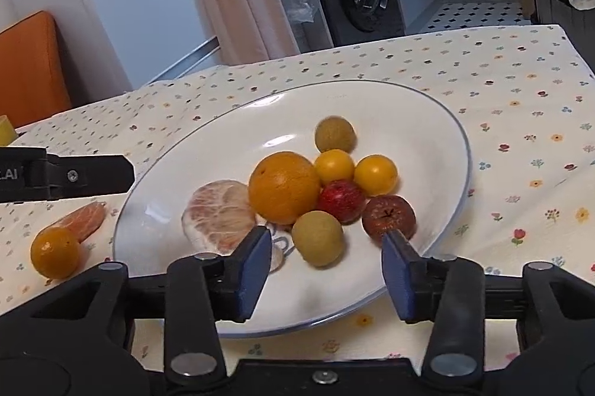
Q: If someone pokes the right side of the orange located at column 283, row 183 from the camera's perspective, does it slide closer or farther with respect to the dark red fruit located at column 386, row 212?
A: Farther.
Q: In the camera view, does sliding the dark red fruit located at column 386, row 212 toward the orange located at column 283, row 183 mean moving it left or right?
A: Left.
